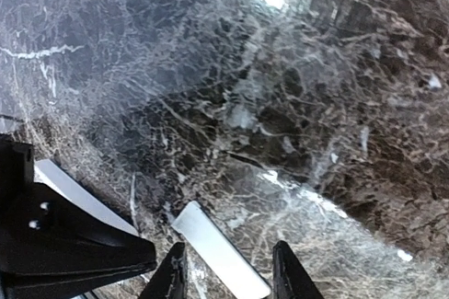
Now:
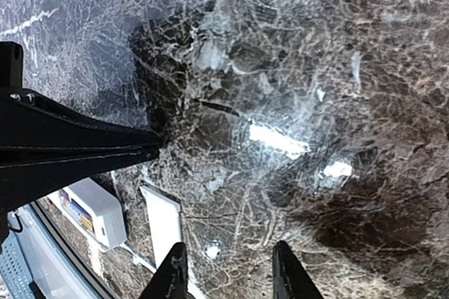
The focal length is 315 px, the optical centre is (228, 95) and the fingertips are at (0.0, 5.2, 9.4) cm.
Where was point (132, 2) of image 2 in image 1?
[166, 57]
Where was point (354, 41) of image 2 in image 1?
[365, 118]
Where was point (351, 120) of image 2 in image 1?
[357, 179]
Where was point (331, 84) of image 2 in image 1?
[343, 150]
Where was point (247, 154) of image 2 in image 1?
[268, 200]
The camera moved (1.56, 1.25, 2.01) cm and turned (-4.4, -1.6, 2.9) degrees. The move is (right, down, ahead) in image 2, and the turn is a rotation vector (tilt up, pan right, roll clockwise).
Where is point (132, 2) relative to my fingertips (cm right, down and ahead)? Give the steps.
Same point in image 1: (166, 57)
Lens distortion: too large to triangulate
Depth by eye ≈ 13.5 cm
Right of the camera ≈ -4.4 cm
Down from the camera ≈ -4.3 cm
Offset = (right, down, depth) − fingertips = (-4.4, -4.3, 13.5) − (0.0, 5.2, 9.4) = (-4.4, -9.5, 4.1) cm
Between the fingers? no
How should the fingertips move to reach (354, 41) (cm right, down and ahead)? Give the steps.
Same point in image 1: (365, 118)
Lens distortion: significant, but it mostly cancels in the depth
Corrected for the turn = (365, 118) rotated by (4.4, 1.6, -2.9) degrees = (376, 87)
Shift in y = 87 − 41 = 46 px
Pixels from centre = 87 − 95 = -8 px
Depth = (focal length × move down − pixels from centre × move ahead) ÷ shift = (315 × 1.25 − (-8) × 2.01) ÷ 46 = (393.75 − (-16.08)) ÷ 46 = 409.83 ÷ 46 = 8.9 cm
Right of the camera ≈ 3.8 cm
Down from the camera ≈ -1.6 cm
Offset = (right, down, depth) − fingertips = (3.8, -1.6, 8.9) − (0.0, 5.2, 9.4) = (3.8, -6.8, -0.5) cm
Between the fingers? no
